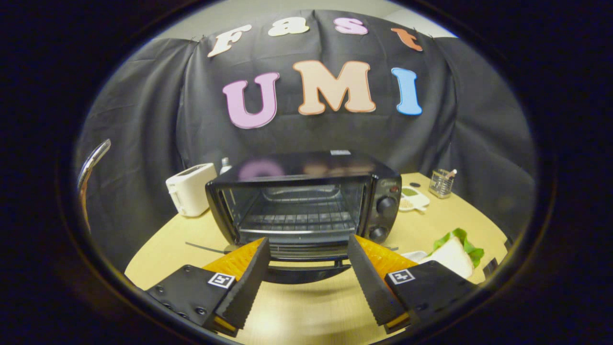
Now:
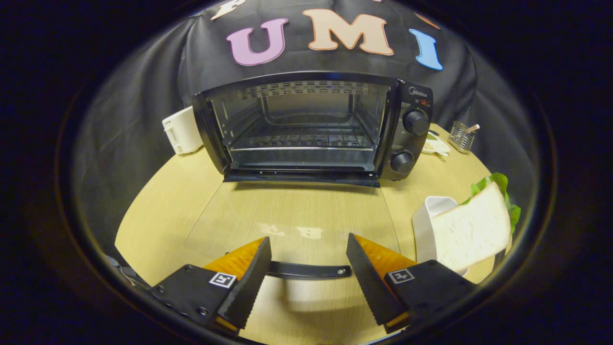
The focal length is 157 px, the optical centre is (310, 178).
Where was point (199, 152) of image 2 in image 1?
[204, 217]
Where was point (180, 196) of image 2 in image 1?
[192, 257]
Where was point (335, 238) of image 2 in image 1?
[329, 294]
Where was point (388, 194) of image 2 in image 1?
hidden
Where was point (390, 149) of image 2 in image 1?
[367, 227]
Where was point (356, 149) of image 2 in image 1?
[341, 228]
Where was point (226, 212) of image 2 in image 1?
hidden
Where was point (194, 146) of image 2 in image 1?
[199, 211]
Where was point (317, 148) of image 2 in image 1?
[310, 228]
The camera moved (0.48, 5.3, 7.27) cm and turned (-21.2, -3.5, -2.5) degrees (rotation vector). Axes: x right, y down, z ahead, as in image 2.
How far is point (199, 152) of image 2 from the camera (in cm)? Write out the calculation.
Match in image 1: (204, 217)
Lens distortion: too large to triangulate
Depth by eye ≈ 36.5 cm
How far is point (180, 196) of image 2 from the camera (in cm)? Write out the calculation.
Match in image 1: (192, 257)
Lens distortion: too large to triangulate
Depth by eye ≈ 23.9 cm
